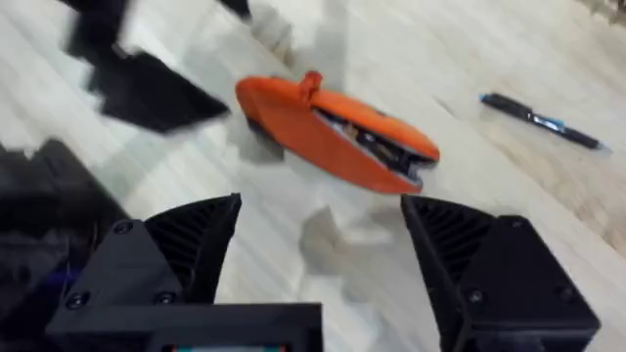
Out of the point at column 378, row 182 and the point at column 230, row 60, which is closer in?
point at column 378, row 182
need distance the pen at column 538, row 119 to the point at column 378, row 182
[centimetres] Roughly is fine.
20
Find the distance between the pen at column 538, row 119 and the camera. [centimetres] Roughly is fine.
40
Work out whether the point at column 251, row 135 or the point at column 389, row 168 is the more distant one.
point at column 251, row 135
